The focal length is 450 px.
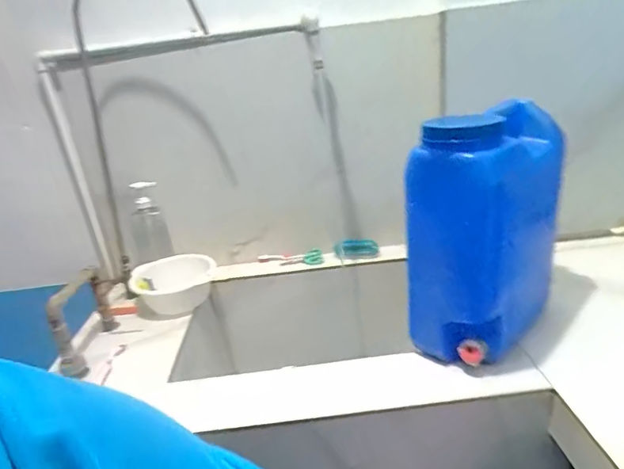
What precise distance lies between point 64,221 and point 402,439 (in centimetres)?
112.7

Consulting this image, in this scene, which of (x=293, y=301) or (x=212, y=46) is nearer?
(x=212, y=46)

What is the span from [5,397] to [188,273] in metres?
0.941

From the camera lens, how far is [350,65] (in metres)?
0.982

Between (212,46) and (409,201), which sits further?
(212,46)

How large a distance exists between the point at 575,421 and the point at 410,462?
0.268m

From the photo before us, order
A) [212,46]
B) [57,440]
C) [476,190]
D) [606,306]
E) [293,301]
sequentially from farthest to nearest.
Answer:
[293,301] → [212,46] → [606,306] → [476,190] → [57,440]

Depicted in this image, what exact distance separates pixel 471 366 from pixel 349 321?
0.490m

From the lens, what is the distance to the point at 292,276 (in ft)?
3.976

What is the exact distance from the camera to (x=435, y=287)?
2.508ft

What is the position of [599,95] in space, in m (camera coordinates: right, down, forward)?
(0.739, -0.357, 1.147)

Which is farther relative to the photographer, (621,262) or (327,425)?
(621,262)

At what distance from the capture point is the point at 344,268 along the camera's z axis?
3.986 ft

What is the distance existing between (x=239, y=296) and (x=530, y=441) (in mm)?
728

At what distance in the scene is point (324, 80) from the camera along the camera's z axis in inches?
37.99

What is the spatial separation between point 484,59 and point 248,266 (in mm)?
795

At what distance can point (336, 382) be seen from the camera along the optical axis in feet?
2.544

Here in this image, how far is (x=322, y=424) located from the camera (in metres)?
0.712

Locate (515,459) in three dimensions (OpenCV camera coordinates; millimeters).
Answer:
(352, 389, 770)

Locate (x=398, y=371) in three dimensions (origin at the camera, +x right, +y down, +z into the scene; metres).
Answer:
(0.153, 0.240, 0.785)

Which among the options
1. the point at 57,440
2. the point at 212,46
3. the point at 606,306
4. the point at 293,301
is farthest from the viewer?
the point at 293,301

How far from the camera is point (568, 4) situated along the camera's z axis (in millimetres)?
1007

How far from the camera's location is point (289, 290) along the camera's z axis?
1208 mm
